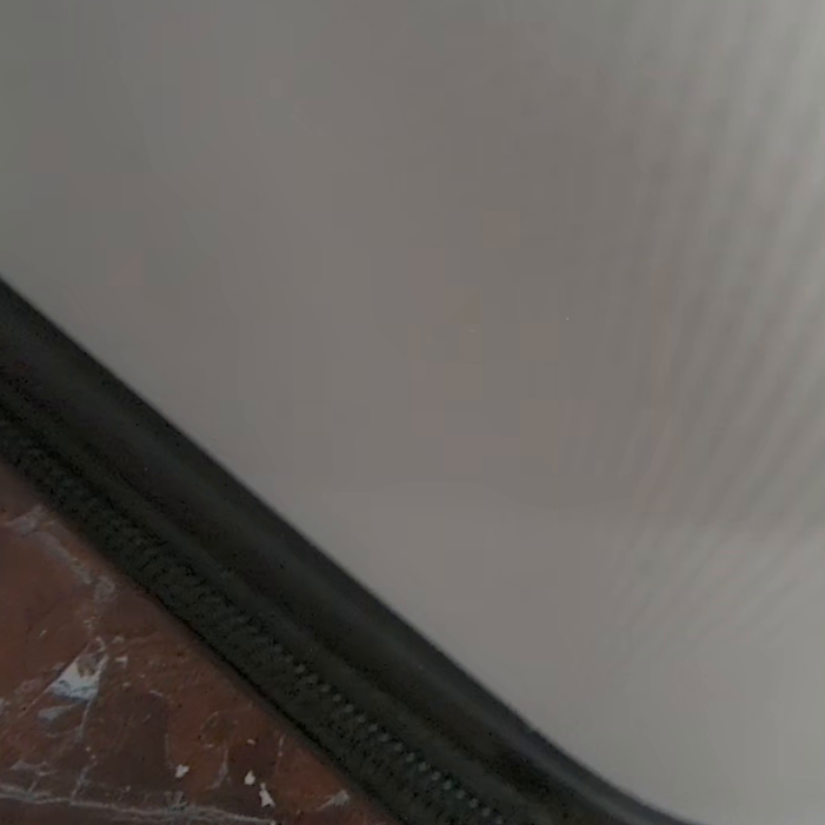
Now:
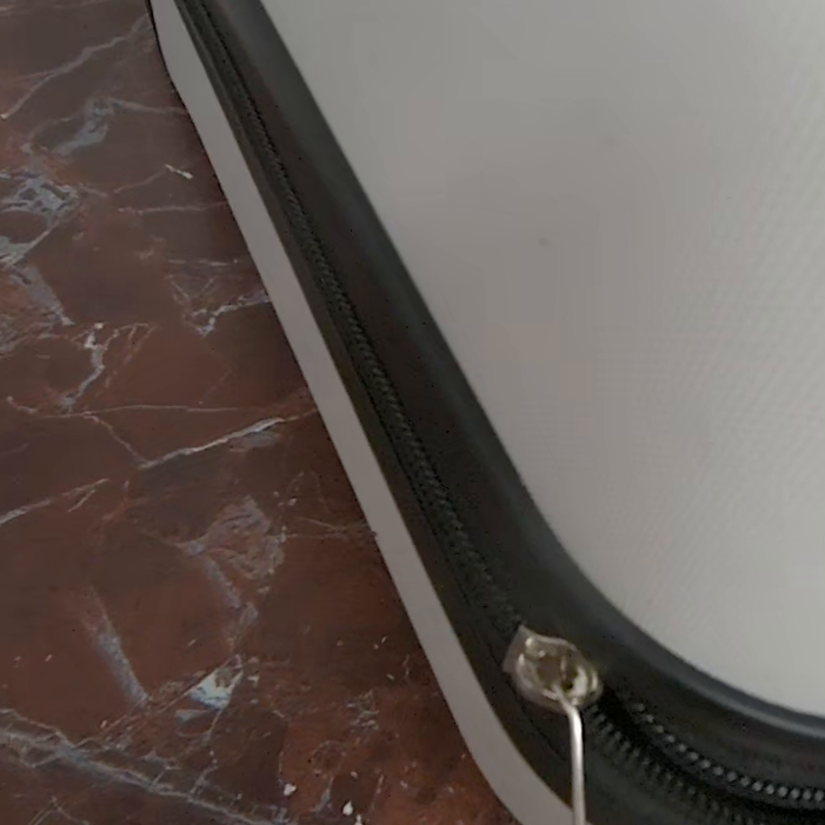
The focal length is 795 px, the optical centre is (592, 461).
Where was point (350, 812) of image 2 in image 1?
[252, 781]
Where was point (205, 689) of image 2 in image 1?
[68, 681]
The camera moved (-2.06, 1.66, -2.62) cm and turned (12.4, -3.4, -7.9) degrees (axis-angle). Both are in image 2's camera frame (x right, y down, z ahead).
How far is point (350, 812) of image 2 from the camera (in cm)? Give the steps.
In image 1: (252, 781)
Lens distortion: small, but non-square pixels can throw off triangulation
Depth: about 20.1 cm
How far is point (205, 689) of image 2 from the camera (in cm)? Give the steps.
In image 1: (68, 681)
Lens distortion: small, but non-square pixels can throw off triangulation
Depth: about 21.1 cm
